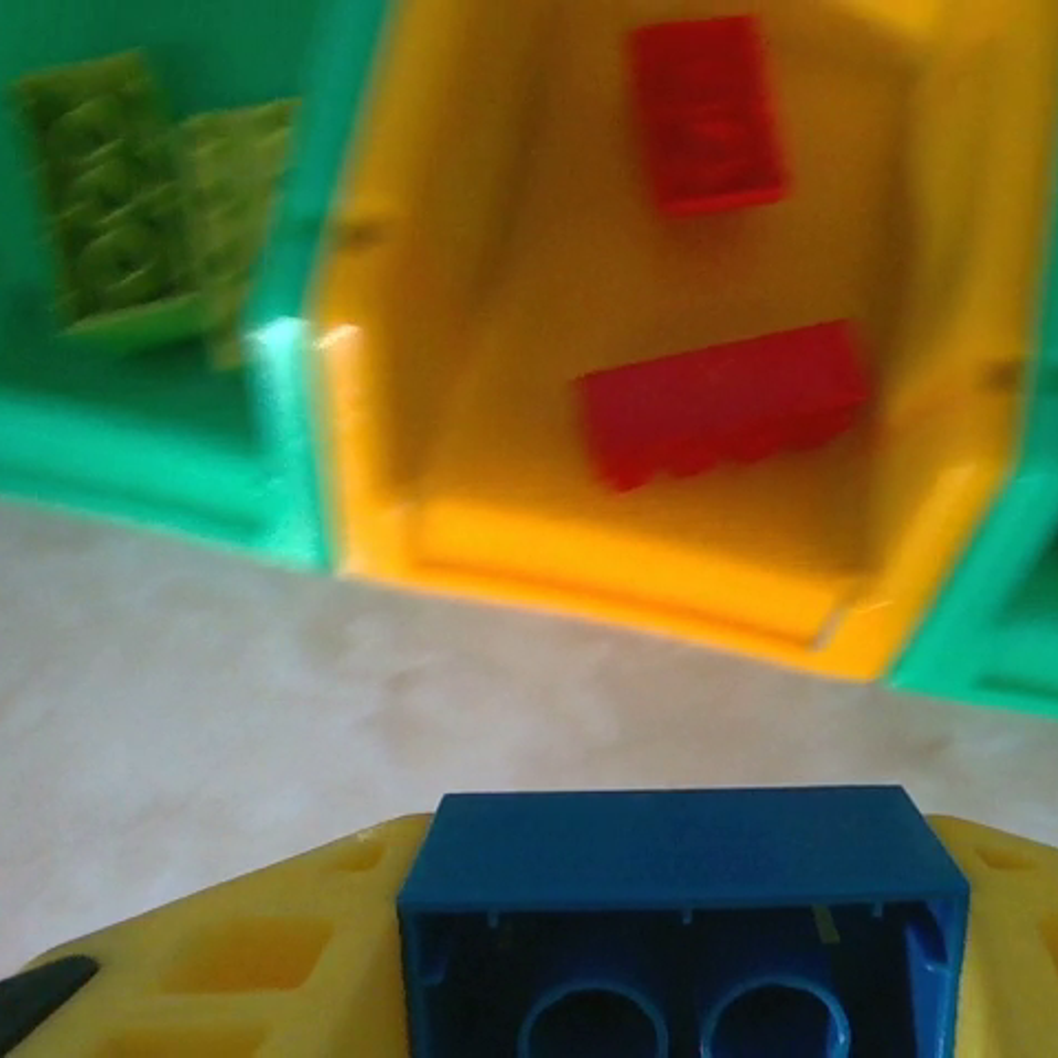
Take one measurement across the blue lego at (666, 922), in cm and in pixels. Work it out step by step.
Real size ≈ 4.8 cm
Opposite edges: (400, 922), (966, 922)
Size in the image = 966 − 400 = 566 px
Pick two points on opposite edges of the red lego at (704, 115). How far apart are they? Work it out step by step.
Real size ≈ 3.2 cm
Opposite edges: (641, 127), (771, 103)
Size in the image = √((771 − 641)² + (127 − 103)²) = 132 px
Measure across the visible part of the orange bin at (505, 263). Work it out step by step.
Real size ≈ 12.2 cm
Opposite edges: (330, 253), (1033, 348)
Size in the image = √((1033 − 330)² + (348 − 253)²) = 709 px
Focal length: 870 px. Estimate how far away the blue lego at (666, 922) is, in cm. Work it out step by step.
Distance = focal length × real size / size in the image = 870 × 4.8 / 566 = 7.4 cm
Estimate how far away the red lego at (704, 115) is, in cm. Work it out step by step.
Distance = focal length × real size / size in the image = 870 × 3.2 / 132 = 21.1 cm
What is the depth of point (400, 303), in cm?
15.6
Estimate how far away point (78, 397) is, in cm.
21.6
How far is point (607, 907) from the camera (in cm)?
7.1
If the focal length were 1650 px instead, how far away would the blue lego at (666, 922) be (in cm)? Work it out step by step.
Distance = focal length × real size / size in the image = 1650 × 4.8 / 566 = 14.0 cm
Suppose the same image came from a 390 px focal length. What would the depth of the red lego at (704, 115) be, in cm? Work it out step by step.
Distance = focal length × real size / size in the image = 390 × 3.2 / 132 = 9.5 cm
